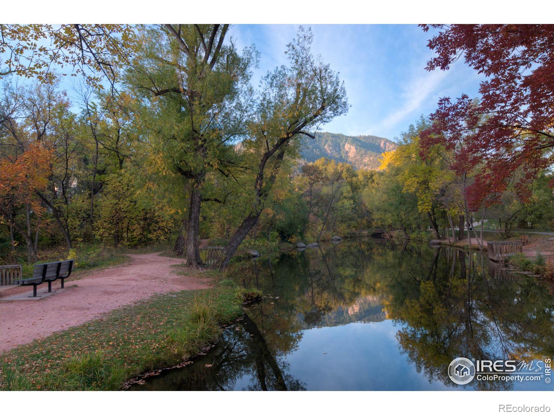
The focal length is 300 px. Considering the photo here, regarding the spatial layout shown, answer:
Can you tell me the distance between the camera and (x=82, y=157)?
17984 mm

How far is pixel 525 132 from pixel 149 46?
11.4m

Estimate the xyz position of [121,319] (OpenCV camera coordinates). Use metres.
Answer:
(-2.83, 2.04, 5.51)

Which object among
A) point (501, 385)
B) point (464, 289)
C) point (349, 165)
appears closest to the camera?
point (501, 385)

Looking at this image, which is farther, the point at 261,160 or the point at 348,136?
the point at 348,136

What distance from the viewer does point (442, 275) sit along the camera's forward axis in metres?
11.5

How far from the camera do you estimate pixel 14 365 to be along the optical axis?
359 cm

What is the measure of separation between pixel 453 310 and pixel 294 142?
7929mm

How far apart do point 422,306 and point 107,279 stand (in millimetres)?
8827

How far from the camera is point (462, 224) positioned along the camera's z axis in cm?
2338

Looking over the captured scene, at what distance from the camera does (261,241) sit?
23.3 m

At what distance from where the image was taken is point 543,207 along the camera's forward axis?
73.0 feet

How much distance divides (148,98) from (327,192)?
23.8m

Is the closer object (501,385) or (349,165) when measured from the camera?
(501,385)

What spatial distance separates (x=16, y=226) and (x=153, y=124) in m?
10.4

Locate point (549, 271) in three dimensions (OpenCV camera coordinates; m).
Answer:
(8.92, 2.10, 9.88)

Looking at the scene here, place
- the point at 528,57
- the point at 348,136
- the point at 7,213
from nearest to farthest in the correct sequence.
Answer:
the point at 528,57 → the point at 7,213 → the point at 348,136

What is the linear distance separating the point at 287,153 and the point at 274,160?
1.20m

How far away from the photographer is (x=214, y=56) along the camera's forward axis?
11023 millimetres

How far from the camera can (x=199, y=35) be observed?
1109 centimetres

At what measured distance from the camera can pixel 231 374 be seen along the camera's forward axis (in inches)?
169

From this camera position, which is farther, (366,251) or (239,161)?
(366,251)

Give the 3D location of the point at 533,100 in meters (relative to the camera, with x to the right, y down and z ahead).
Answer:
(4.46, -1.87, 5.24)
